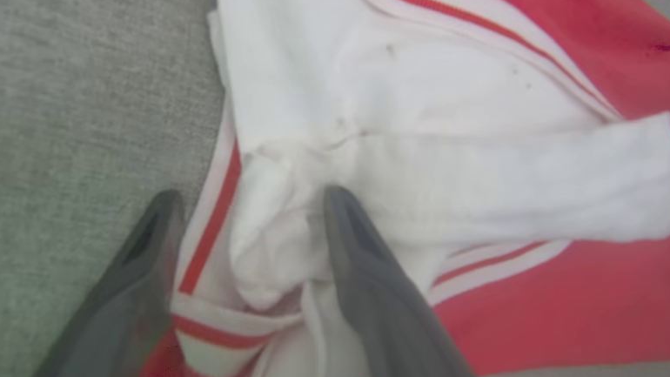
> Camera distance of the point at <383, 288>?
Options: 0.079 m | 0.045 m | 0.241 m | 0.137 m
0.079 m
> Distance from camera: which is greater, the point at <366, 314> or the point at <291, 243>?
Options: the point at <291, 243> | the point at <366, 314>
the point at <291, 243>
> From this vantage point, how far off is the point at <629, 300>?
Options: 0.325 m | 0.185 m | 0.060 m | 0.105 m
0.185 m
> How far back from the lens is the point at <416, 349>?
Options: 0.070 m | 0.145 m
0.070 m
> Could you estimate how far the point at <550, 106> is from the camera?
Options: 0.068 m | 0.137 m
0.137 m
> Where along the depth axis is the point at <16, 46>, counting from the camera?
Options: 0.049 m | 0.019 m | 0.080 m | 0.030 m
0.080 m
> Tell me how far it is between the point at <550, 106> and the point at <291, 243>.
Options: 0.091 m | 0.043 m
0.091 m
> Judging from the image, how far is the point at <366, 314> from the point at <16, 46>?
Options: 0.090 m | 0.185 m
0.090 m
